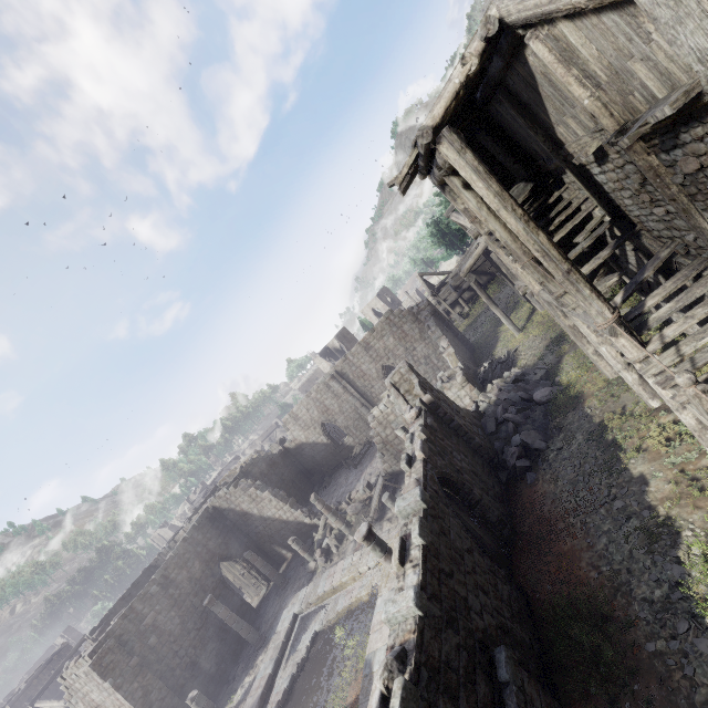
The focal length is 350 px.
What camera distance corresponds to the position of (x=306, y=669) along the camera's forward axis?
1520 centimetres

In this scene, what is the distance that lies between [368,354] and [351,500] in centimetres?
1168

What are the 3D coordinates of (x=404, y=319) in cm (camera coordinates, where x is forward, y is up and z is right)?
(2808, 276, 399)

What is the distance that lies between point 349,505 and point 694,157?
22437 mm

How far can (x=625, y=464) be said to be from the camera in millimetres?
9359

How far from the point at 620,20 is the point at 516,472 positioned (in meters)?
12.3

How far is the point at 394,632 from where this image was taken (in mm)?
6074

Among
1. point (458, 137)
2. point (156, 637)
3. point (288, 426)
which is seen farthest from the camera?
point (288, 426)

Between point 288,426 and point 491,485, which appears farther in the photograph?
point 288,426

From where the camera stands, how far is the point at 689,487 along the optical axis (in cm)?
763

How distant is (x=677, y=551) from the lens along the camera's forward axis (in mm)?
7016

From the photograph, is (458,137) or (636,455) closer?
(458,137)

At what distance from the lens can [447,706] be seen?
5.20m

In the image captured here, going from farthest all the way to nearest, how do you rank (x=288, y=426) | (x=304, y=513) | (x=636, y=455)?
1. (x=288, y=426)
2. (x=304, y=513)
3. (x=636, y=455)

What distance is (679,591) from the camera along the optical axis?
6.55 meters

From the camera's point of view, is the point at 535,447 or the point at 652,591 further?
the point at 535,447

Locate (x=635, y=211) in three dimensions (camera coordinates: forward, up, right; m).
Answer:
(7.86, 3.16, 6.25)

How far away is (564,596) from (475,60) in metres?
11.0

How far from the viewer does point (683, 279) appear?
718 cm

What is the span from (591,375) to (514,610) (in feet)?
29.2

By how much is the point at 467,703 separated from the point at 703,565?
16.0ft

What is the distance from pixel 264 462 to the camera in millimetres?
32312

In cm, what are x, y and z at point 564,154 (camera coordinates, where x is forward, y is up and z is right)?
(831, 469, 495)
